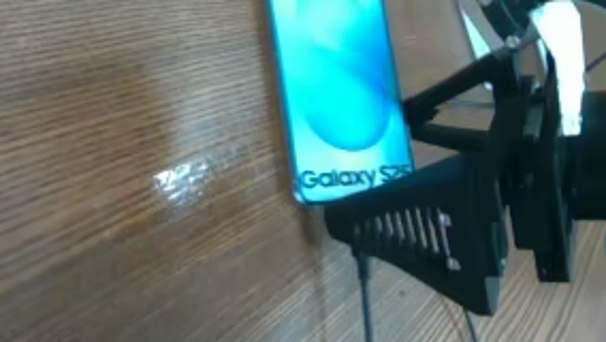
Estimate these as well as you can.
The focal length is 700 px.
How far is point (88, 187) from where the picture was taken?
9.6 inches
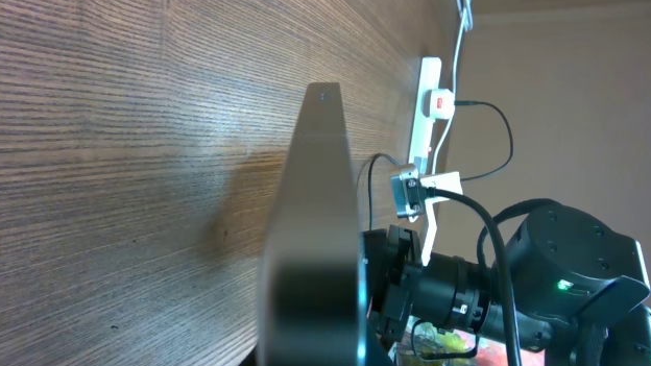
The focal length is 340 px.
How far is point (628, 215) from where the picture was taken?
31.2 inches
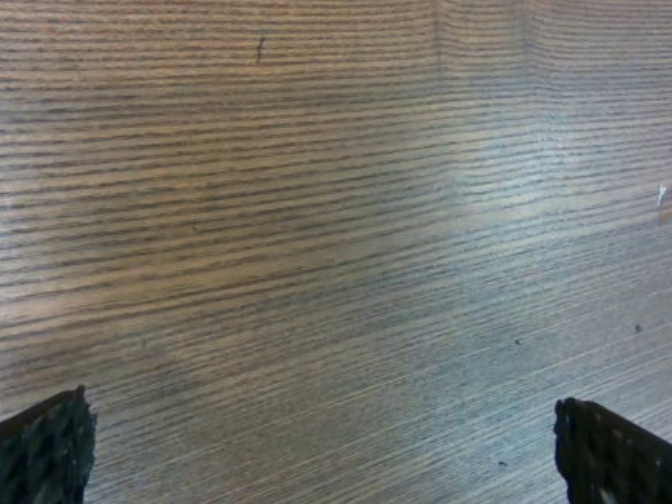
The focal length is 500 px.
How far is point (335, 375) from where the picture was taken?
5.9 inches
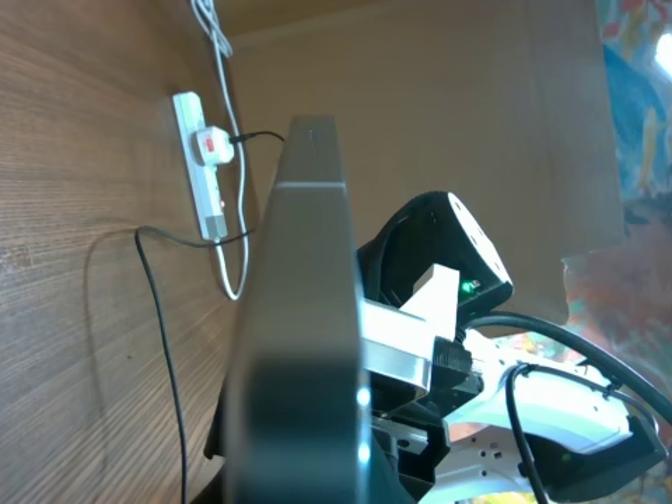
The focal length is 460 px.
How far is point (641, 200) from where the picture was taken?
98.7 inches
